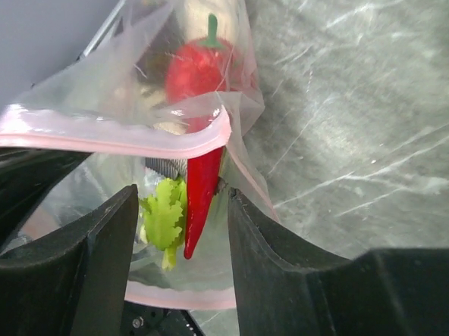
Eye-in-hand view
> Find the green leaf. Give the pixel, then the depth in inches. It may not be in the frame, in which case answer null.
(164, 215), 10.5 inches
